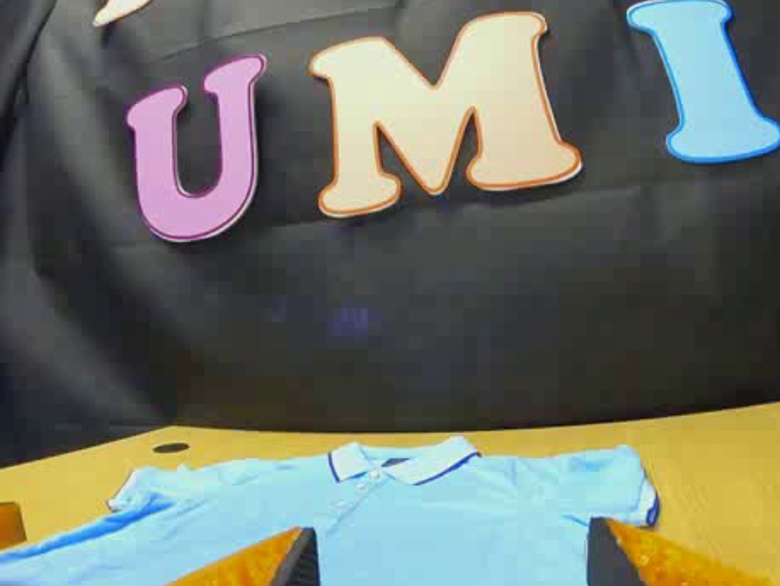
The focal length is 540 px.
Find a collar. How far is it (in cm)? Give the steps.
Pixel: (430, 462)
Opposite edges: (331, 466), (472, 457)
Apparent size = √((472 - 331)² + (466 - 457)²) = 141 px
Actual size ≈ 15.7 cm
Distance from the camera = focal length · actual size / apparent size = 540 · 15.7 / 141 = 60.1 cm
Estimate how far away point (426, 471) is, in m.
0.550
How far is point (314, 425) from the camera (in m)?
0.788
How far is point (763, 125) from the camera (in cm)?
62.6
